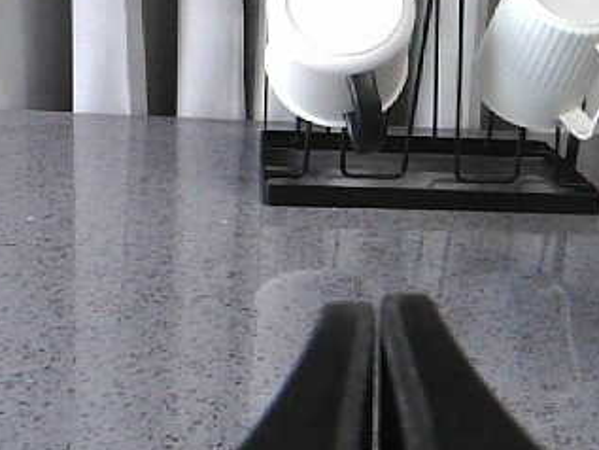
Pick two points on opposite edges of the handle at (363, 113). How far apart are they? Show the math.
Actual size: about 4.8 cm
Opposite edges: (354, 73), (372, 153)
Size in pixels = sqrt((372 - 354)^2 + (153 - 73)^2) = 82 px
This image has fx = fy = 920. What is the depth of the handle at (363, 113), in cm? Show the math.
Distance = focal length * actual size / size in pixels = 920 * 4.8 / 82 = 53.9 cm
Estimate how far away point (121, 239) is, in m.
0.512
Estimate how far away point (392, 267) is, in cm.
50.5
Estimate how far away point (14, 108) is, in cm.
75.3
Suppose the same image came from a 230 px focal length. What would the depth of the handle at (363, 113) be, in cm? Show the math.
Distance = focal length * actual size / size in pixels = 230 * 4.8 / 82 = 13.5 cm
